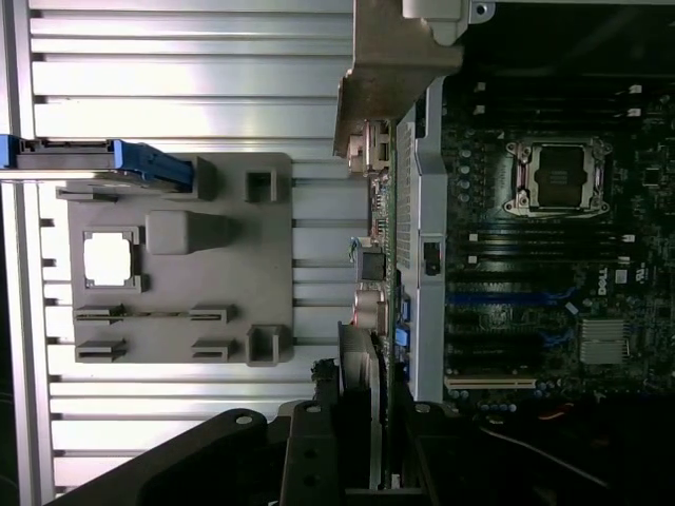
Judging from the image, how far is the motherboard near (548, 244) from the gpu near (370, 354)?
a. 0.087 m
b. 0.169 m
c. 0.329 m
c.
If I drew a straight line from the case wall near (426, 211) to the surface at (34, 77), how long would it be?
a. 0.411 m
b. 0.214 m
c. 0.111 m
a.
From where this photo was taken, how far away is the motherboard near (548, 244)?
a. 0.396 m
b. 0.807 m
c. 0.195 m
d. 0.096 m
a.
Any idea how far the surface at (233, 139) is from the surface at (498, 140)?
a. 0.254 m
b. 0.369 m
a.
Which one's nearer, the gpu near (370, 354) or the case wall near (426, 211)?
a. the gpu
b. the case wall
a.
